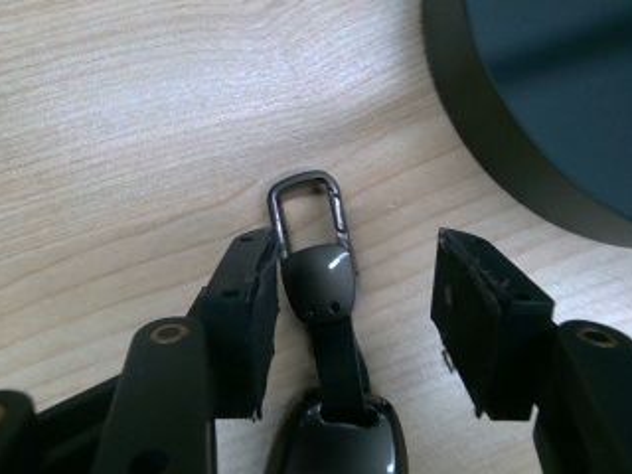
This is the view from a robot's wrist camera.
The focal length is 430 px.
Input: camera to pixel [447, 202] distance pls
A. 131 mm
B. 286 mm
C. 422 mm
D. 194 mm
Output: A
Input: camera to pixel [30, 103] distance pls
A. 90 mm
B. 127 mm
Output: B
Input: camera to pixel [573, 234] distance pls
A. 20 mm
B. 70 mm
C. 133 mm
D. 37 mm
Output: C
Input: camera to pixel [322, 62] distance pls
A. 130 mm
B. 182 mm
Output: A
Input: camera to pixel [540, 328] distance pls
A. 70 mm
B. 107 mm
Output: A
Input: camera to pixel [484, 374] distance pls
A. 75 mm
B. 49 mm
C. 33 mm
Output: A
Input: Let me check the distance from pixel [297, 123] to pixel [322, 62].
A. 65 mm
B. 116 mm
C. 36 mm
D. 20 mm
Output: D
Input: So how far away from us is pixel [297, 123] in this picture?
A. 509 mm
B. 129 mm
C. 257 mm
D. 65 mm
Output: B
